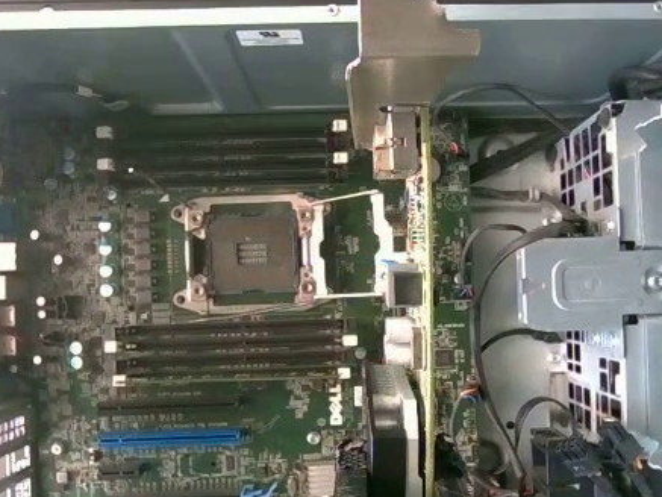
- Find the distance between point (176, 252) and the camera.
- Around 39.2 centimeters.
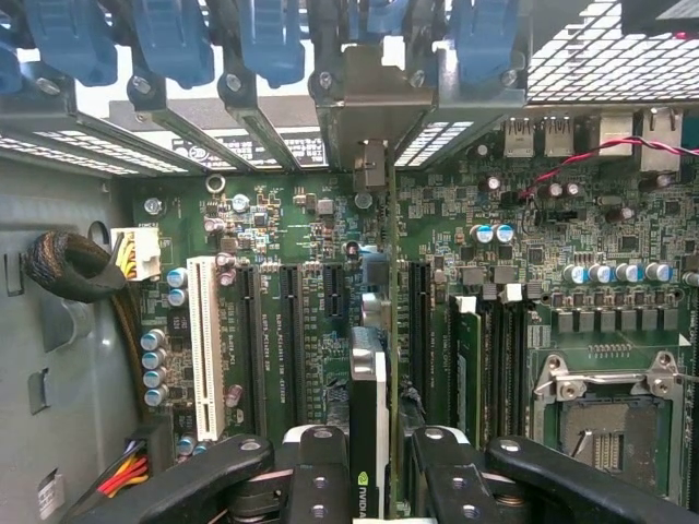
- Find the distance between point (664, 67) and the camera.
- Around 13.3 centimeters.
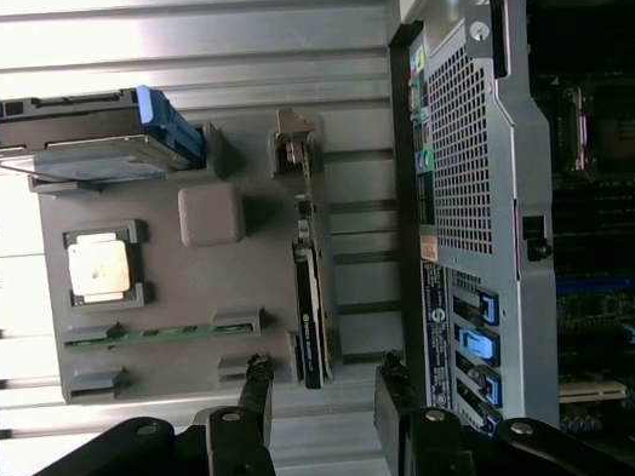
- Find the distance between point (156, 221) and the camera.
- Around 35.9 centimeters.
